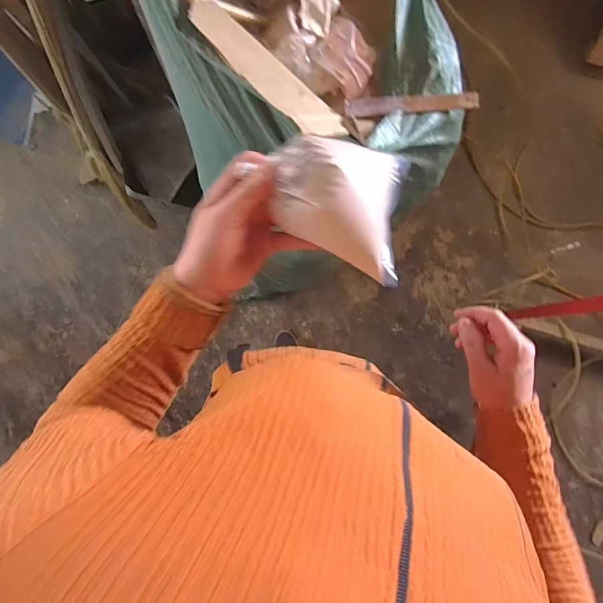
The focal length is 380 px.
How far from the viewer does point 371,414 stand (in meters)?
0.28

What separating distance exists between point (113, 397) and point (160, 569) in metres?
0.21

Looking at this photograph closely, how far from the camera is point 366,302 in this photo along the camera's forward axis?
1.42 meters

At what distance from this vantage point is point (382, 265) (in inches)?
12.78

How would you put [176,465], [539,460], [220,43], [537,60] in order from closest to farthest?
[176,465], [539,460], [220,43], [537,60]

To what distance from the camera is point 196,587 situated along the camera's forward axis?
15.9 centimetres

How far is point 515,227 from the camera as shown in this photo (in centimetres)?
136.5

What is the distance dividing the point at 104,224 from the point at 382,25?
4.154 feet

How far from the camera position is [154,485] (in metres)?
0.19

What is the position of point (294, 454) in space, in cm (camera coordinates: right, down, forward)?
(-0.4, 9.0, 22.1)

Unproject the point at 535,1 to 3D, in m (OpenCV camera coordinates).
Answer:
(0.910, -1.170, 1.464)

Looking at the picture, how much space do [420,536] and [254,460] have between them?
10.3cm

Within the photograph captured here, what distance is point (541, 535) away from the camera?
360mm

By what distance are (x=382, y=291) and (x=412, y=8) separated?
0.90 m

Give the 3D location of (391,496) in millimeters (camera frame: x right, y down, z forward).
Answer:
(53, 115, 221)

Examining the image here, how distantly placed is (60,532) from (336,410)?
6.38 inches

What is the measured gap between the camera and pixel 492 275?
1439 millimetres

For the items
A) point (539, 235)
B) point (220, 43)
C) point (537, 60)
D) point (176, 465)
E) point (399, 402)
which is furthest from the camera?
point (537, 60)

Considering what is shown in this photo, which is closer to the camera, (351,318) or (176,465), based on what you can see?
(176,465)

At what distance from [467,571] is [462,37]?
5.474 feet

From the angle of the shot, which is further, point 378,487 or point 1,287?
point 1,287

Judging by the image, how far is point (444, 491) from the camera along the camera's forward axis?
9.95 inches

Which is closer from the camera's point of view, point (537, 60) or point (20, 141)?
point (20, 141)
